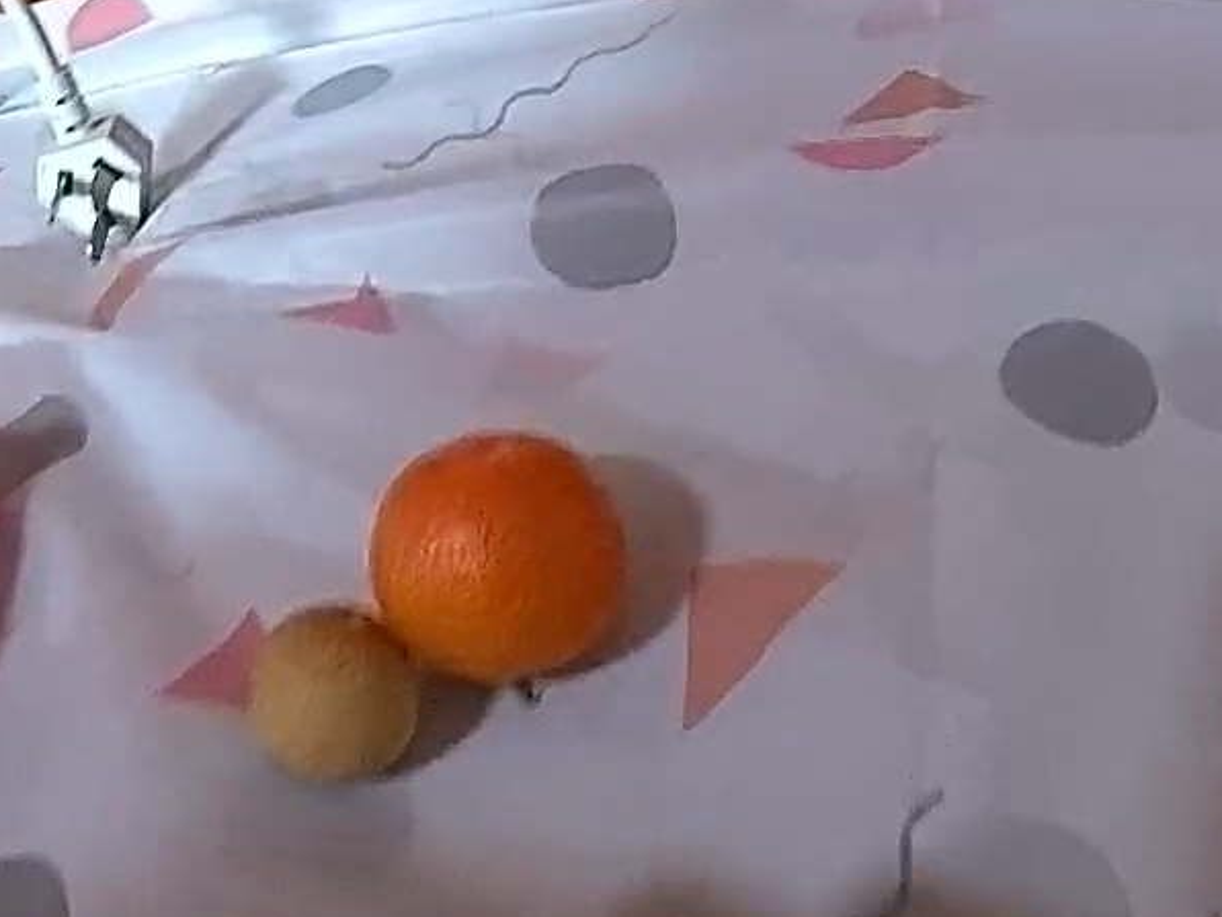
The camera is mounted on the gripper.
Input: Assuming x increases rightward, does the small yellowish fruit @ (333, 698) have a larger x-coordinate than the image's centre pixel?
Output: no
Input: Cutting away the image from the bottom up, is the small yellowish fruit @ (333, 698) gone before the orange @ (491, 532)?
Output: yes
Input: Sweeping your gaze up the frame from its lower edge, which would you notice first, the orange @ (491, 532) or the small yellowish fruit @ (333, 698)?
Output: the small yellowish fruit
